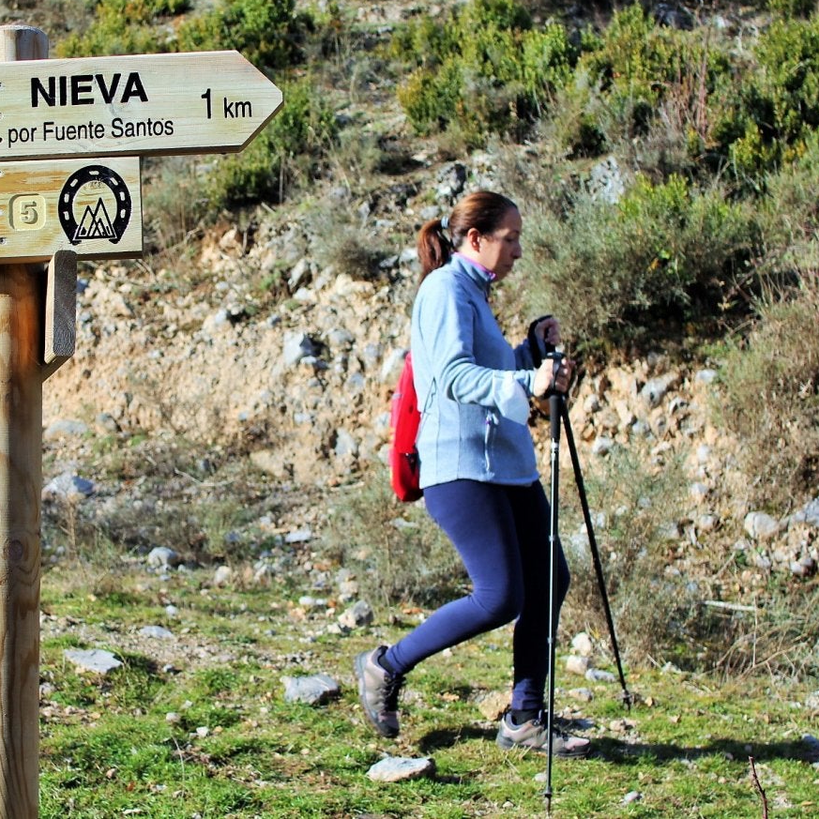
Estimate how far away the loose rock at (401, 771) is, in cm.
418.0
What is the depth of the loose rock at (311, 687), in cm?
498.0
